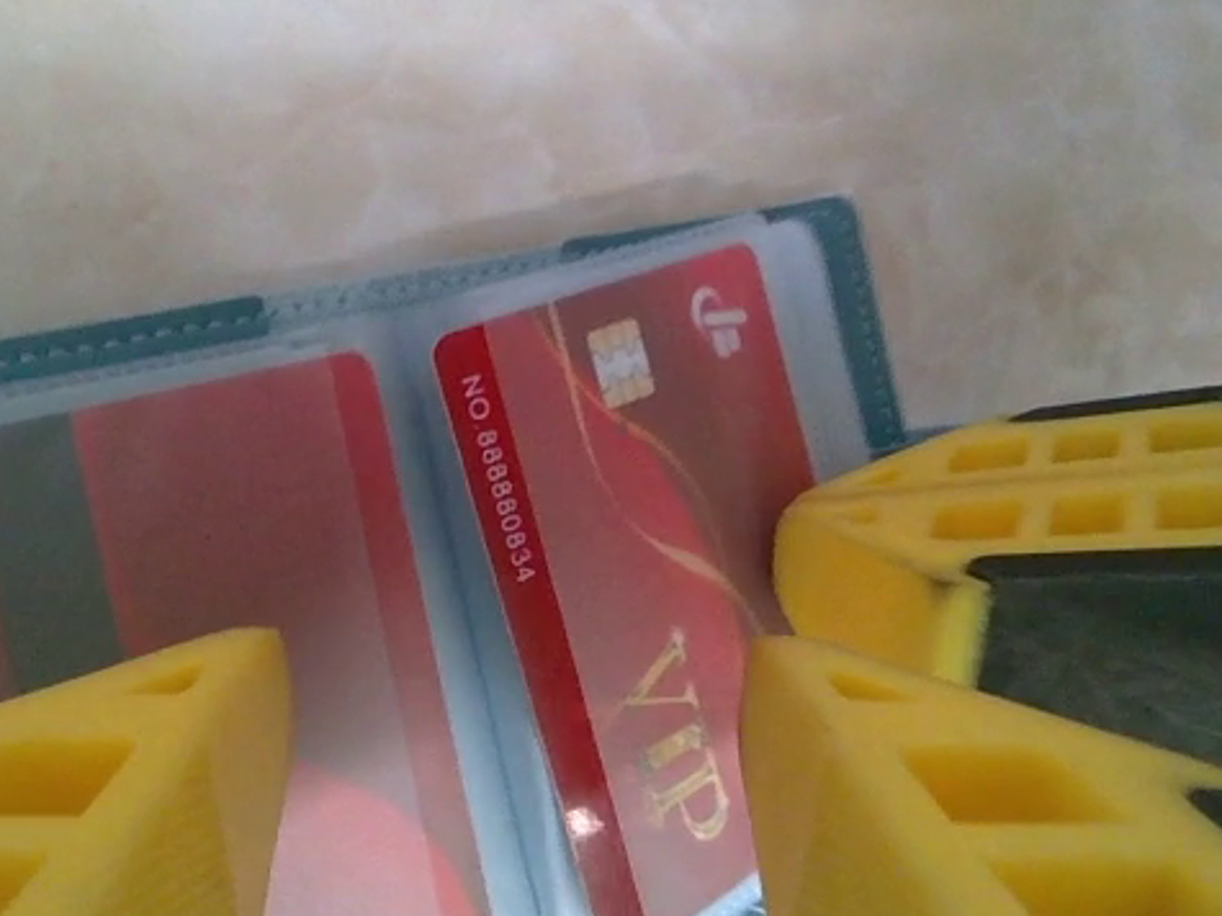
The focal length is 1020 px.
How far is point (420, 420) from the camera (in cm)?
13.0
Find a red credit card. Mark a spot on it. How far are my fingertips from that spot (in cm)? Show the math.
Where the fingertips would meet: at (516, 684), depth ≈ 9.4 cm
Red credit card: at (623, 420), depth ≈ 13.7 cm
Forward = object depth − fingertip depth = 13.7 − 9.4 = 4.3 cm
Right of the fingertips ≈ 1.5 cm
Down from the fingertips ≈ -2.0 cm
Straight-line distance = √(forward² + right² + down²) = √(4.3² + 1.5² + (-2.0)²) = 5.0 cm
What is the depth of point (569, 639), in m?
0.131
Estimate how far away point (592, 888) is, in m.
0.132
